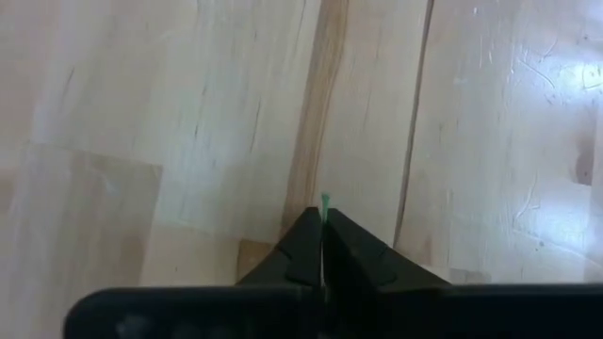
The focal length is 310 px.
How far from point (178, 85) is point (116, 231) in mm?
59

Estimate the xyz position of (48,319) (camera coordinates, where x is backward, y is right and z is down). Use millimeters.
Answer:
(-109, -90, 54)

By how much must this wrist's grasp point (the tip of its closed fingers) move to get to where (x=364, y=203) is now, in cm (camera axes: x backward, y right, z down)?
(-1.2, 1.5, -0.5)

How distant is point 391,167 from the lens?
0.403 ft

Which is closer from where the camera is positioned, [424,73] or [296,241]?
[296,241]

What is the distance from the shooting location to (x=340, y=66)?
121mm

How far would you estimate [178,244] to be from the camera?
11.3cm

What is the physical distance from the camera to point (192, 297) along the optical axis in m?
0.034

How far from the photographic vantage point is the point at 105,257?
11.2 centimetres

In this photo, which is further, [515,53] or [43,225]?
[515,53]

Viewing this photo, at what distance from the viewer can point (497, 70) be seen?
0.429ft

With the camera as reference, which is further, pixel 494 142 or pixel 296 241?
pixel 494 142

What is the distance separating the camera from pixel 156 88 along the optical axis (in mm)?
117

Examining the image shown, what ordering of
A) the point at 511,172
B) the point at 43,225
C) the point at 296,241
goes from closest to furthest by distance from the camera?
1. the point at 296,241
2. the point at 43,225
3. the point at 511,172

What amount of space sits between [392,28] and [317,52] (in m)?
0.032

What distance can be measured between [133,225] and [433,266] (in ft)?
0.385

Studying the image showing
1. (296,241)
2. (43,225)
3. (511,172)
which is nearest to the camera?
(296,241)

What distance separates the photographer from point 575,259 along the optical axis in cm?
13.2

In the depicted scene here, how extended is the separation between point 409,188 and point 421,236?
20 millimetres

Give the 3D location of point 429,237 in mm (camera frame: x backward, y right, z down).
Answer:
(-123, 52, 28)

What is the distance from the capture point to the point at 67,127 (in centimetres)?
11.2

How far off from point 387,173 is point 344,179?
1.8 centimetres

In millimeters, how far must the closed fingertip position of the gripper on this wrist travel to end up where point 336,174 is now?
20

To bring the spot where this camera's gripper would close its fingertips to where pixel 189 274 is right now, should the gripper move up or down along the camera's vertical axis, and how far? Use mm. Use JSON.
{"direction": "down", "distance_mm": 20}

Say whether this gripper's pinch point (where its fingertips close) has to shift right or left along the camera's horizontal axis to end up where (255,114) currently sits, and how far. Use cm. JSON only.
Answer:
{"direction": "left", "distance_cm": 2.8}

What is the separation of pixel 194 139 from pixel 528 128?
5.51 inches

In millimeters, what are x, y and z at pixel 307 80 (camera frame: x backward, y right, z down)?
(-120, 3, -35)
